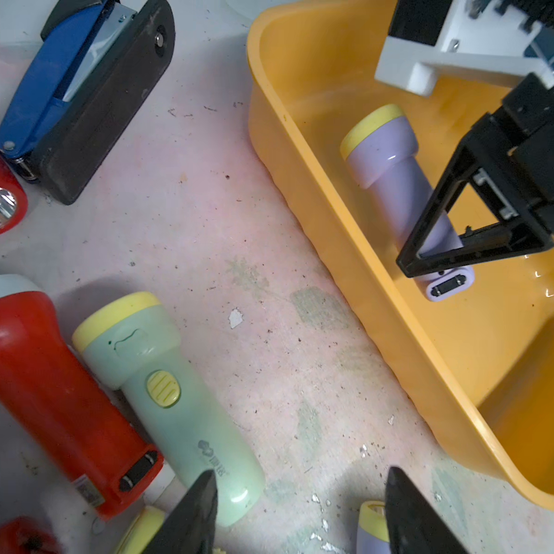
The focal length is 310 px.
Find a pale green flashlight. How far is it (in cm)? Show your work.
Position in the image: (174, 407)
Opposite edges: (102, 307), (257, 500)
Size in pixels = √((257 - 102)² + (500 - 307)²) = 248 px
Real size ≈ 12.1 cm
Depth = focal length × real size / size in pixels = 310 × 12.1 / 248 = 15.1 cm
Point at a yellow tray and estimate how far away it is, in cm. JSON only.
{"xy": [265, 119], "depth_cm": 19.8}
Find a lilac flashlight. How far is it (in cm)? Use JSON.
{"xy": [391, 168], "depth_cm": 20.3}
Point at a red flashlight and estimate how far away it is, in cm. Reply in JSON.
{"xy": [36, 383], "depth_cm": 14.2}
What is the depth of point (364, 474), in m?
0.22
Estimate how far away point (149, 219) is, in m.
0.21
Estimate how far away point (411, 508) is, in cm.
7.4
